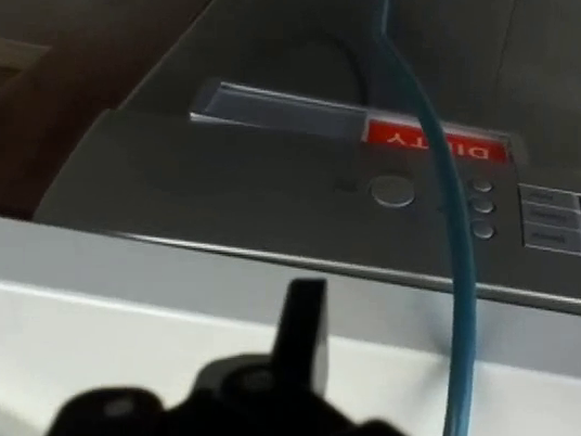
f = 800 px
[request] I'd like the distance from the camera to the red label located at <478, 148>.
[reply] 41.8 centimetres.
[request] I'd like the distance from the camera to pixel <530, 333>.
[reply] 30.0 centimetres.
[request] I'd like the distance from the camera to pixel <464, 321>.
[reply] 28.6 centimetres.
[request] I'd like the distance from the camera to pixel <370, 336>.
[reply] 29.2 centimetres.
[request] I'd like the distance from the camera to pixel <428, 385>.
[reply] 29.2 centimetres.
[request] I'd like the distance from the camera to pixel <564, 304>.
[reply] 31.6 centimetres.
